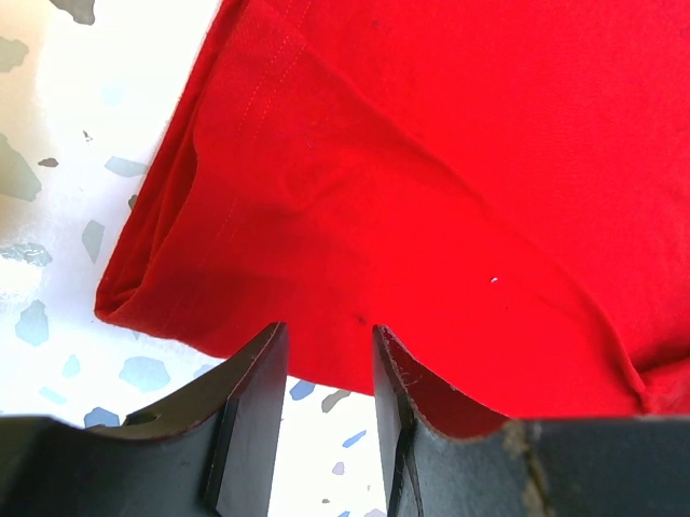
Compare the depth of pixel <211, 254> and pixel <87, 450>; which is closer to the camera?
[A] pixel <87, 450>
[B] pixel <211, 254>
A
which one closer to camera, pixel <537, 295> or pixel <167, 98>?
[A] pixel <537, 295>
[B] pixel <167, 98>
B
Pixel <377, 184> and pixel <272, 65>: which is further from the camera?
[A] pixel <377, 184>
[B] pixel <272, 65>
A
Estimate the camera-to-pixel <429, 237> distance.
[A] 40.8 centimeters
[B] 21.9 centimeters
B
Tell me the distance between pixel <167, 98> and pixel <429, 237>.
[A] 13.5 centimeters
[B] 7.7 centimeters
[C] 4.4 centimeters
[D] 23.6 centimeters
A
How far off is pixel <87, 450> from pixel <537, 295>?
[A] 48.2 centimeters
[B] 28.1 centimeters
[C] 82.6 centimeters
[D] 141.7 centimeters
B
